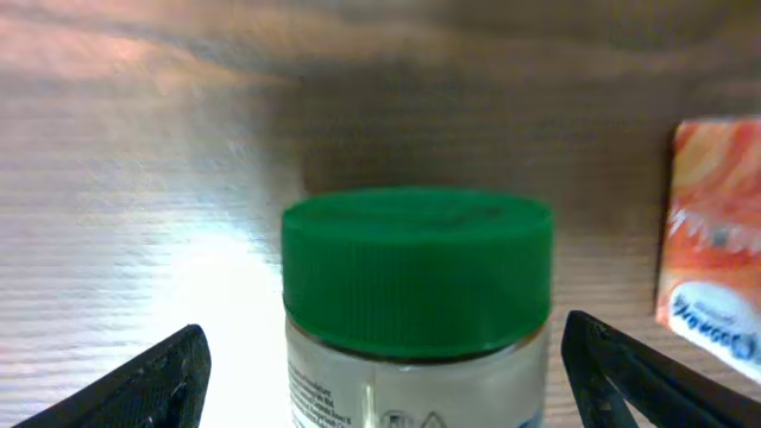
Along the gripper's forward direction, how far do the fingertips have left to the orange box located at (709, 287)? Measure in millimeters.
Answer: approximately 29 mm
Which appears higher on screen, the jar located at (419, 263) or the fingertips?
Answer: the jar located at (419, 263)
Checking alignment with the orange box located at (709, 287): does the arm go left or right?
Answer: right
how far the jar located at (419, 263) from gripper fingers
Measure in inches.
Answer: approximately 1.5 in
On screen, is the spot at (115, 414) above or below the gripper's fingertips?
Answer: below
